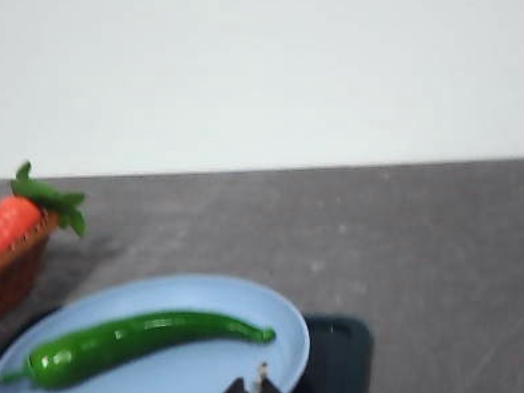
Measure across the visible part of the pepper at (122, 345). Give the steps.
Actual size ≈ 14.5 cm
Edge pixels: (22, 368), (240, 320)
Size in the image = √((240 - 22)² + (368 - 320)²) = 223 px
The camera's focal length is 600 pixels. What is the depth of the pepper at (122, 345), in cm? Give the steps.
Distance from the camera = focal length · actual size / size in the image = 600 · 14.5 / 223 = 39.0 cm
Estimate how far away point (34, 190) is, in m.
0.527
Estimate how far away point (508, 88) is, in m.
0.677
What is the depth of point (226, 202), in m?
0.693
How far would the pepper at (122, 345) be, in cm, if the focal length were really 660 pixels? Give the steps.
Distance from the camera = focal length · actual size / size in the image = 660 · 14.5 / 223 = 42.9 cm
